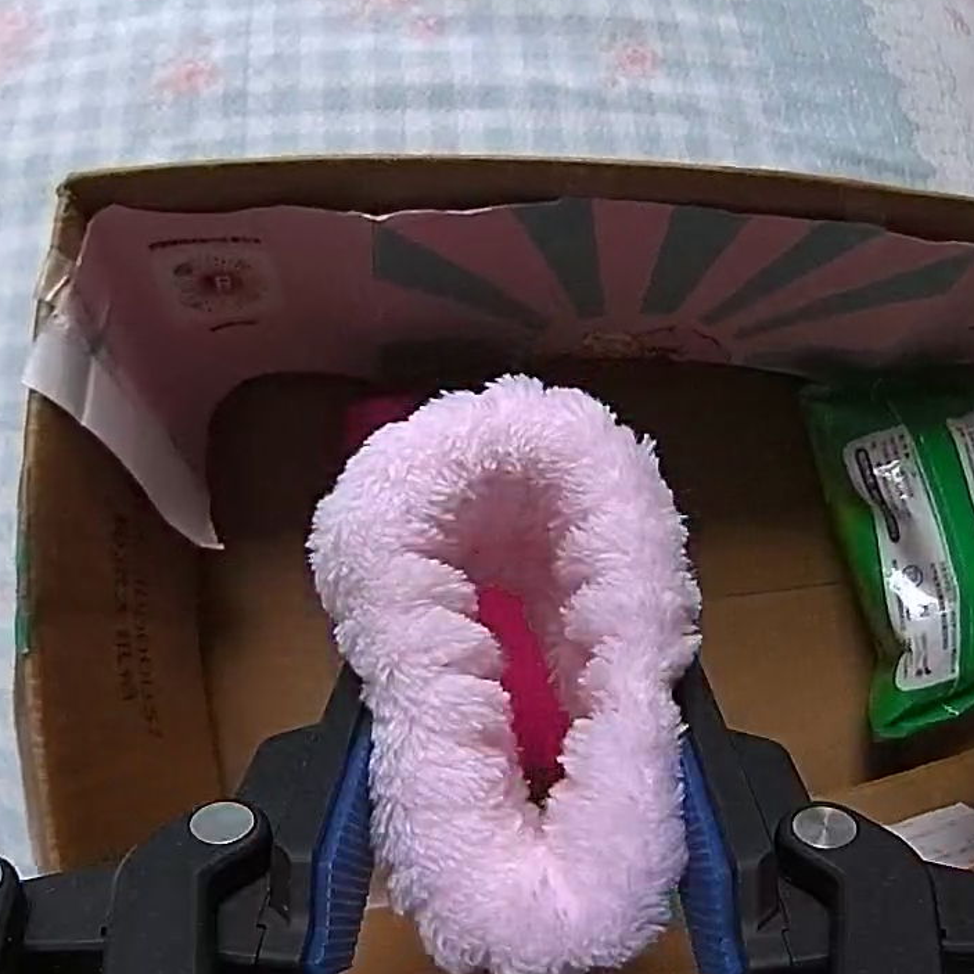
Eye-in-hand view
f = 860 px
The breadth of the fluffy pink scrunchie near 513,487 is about 3.9 cm.
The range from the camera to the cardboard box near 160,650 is 18.4 cm.
